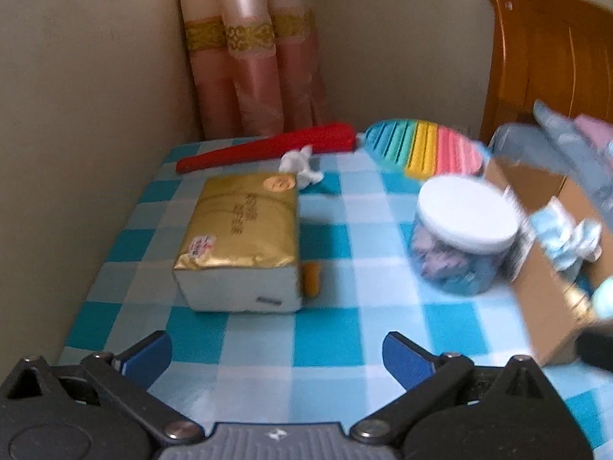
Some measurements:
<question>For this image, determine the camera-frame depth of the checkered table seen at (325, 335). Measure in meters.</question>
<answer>~0.255 meters</answer>
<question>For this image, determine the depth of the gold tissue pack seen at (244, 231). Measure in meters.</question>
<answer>~0.259 meters</answer>
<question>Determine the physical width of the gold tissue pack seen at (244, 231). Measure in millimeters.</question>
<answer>~95 millimeters</answer>
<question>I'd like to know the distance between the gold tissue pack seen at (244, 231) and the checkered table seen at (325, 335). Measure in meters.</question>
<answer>~0.106 meters</answer>
